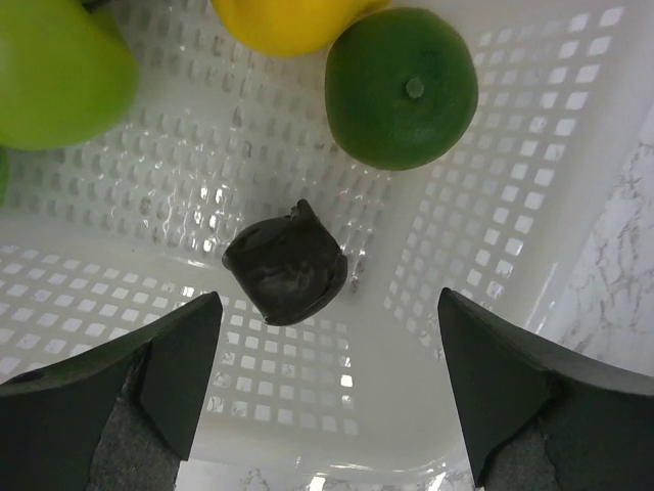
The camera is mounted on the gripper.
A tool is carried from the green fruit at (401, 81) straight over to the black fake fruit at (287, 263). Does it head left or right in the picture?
left
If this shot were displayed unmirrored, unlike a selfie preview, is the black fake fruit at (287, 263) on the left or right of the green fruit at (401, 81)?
left
